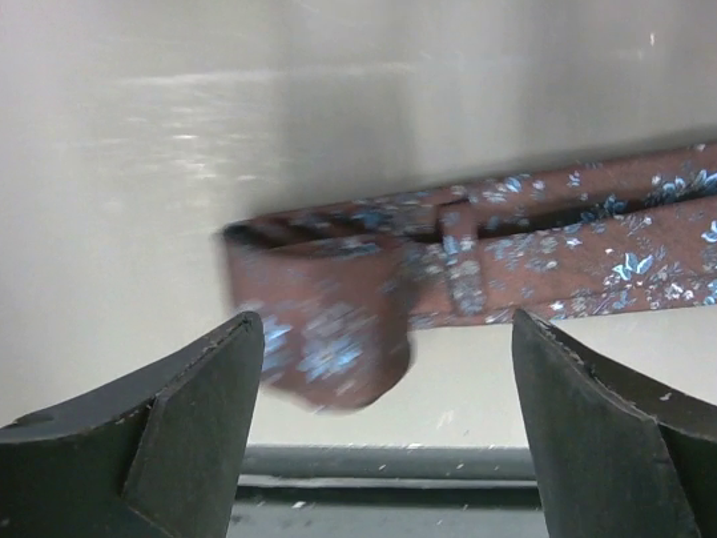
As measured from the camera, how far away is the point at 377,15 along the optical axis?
192 mm

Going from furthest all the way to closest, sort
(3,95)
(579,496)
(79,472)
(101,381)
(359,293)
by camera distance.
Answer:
(101,381)
(3,95)
(359,293)
(579,496)
(79,472)

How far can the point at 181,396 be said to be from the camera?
3.70 inches

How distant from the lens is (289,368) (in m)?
0.19

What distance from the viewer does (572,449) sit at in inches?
3.89

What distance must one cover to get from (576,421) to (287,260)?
113 millimetres

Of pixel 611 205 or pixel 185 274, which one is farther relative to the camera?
pixel 185 274

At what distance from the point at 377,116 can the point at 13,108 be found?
15.7 cm

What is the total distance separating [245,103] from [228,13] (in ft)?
0.11

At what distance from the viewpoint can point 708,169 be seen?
0.19 m

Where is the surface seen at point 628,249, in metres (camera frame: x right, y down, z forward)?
(0.107, -0.008, 0.200)

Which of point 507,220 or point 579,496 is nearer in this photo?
point 579,496

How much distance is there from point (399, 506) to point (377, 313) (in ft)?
0.51

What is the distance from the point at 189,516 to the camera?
9.9cm

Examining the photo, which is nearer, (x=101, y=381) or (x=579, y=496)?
(x=579, y=496)

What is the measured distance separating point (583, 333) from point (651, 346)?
3.1cm

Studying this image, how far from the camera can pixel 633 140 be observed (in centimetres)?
19.6

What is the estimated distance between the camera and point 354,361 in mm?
183

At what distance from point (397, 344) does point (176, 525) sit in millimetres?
106

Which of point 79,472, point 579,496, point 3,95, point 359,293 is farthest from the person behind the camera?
point 3,95

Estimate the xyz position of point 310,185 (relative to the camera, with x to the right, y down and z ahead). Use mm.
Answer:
(-20, -35, 221)

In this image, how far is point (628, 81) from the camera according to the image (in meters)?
0.19

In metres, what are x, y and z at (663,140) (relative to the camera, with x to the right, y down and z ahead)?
(0.119, -0.050, 0.194)
